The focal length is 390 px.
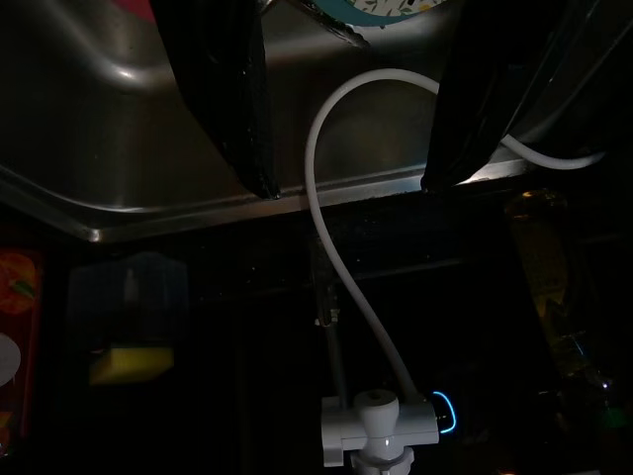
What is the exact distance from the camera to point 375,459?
27.4cm

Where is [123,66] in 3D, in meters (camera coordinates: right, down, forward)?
(-0.225, -0.205, 0.447)

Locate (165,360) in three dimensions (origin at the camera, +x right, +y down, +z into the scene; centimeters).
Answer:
(-18.5, 14.1, 47.4)

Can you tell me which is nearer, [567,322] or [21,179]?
[21,179]

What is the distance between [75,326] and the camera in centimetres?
46.4

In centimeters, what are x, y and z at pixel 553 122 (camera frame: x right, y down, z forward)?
(23.5, -12.2, 38.6)

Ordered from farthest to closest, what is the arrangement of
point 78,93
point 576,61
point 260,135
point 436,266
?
point 436,266 > point 78,93 > point 576,61 > point 260,135

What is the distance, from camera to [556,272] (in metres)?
0.465

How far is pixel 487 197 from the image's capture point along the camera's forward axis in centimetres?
48.7

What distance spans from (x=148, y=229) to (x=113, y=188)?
0.206 ft

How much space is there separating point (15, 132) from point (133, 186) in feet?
0.387

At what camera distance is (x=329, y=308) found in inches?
17.63

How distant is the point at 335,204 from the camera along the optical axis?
0.464 metres

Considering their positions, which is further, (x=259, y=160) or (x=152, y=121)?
(x=152, y=121)

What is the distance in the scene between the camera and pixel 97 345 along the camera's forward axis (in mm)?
450

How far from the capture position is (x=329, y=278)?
1.460 ft

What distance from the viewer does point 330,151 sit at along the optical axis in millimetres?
459

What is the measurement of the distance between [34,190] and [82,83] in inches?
5.37

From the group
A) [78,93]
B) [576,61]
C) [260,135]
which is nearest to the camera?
[260,135]

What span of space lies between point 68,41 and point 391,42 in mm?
354

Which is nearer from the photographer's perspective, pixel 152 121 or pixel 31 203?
pixel 31 203

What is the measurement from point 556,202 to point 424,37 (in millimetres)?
254

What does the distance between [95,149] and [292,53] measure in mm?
250
